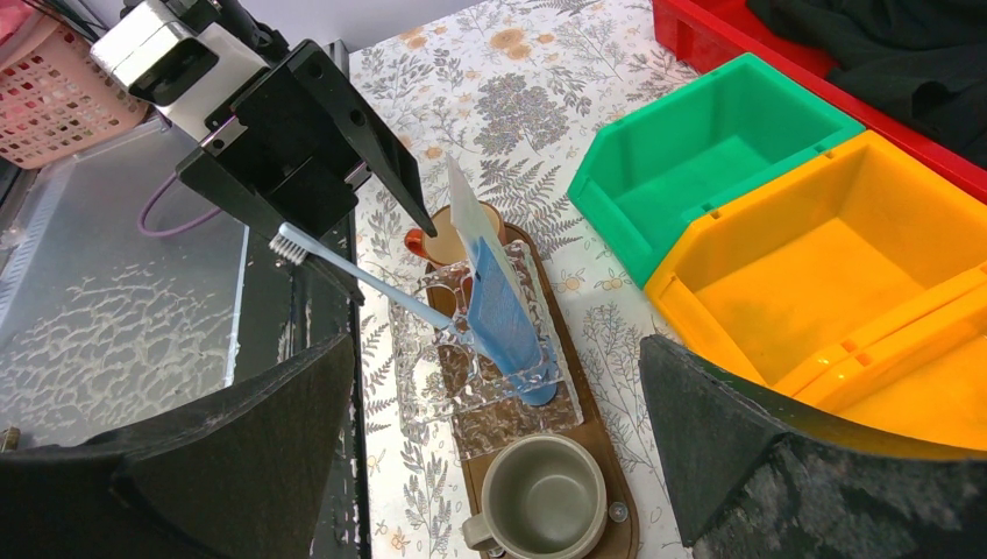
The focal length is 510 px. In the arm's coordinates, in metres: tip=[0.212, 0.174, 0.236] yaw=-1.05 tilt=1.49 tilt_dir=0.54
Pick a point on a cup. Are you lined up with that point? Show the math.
Cup: at (542, 497)
Going straight down, the gripper lands at: (581, 492)
Gap right in the image ~ -0.025 m
Gap up in the image ~ -0.001 m
Image right, in the arm's axes = (cos(yaw), sin(yaw)) = (cos(-1.05), sin(-1.05)) = (0.498, -0.867)
Image up, in the arm's axes = (-sin(yaw), cos(yaw)) = (0.867, 0.498)
Move = gap right * image right + gap up * image up = -0.025 * (0.498, -0.867) + (-0.001) * (0.867, 0.498) = (-0.013, 0.021) m
New position = tip + move = (0.212, 0.174) + (-0.013, 0.021) = (0.199, 0.195) m
Length of the move = sqrt((-0.013)**2 + 0.021**2) = 0.025 m
Lined up (within 0.02 m)? 0.025 >= 0.02, so no
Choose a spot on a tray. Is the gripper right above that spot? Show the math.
Tray: at (752, 125)
Going straight down, the gripper lands at: (581, 492)
Gap right in the image ~ 0.176 m
Gap up in the image ~ 0.292 m
Image right, in the arm's axes = (cos(yaw), sin(yaw)) = (cos(-1.05), sin(-1.05)) = (0.498, -0.867)
Image up, in the arm's axes = (-sin(yaw), cos(yaw)) = (0.867, 0.498)
Move = gap right * image right + gap up * image up = 0.176 * (0.498, -0.867) + 0.292 * (0.867, 0.498) = (0.341, -0.007) m
New position = tip + move = (0.212, 0.174) + (0.341, -0.007) = (0.553, 0.167) m
Length of the move = sqrt(0.341**2 + (-0.007)**2) = 0.341 m
Lined up (within 0.02 m)? 0.341 >= 0.02, so no
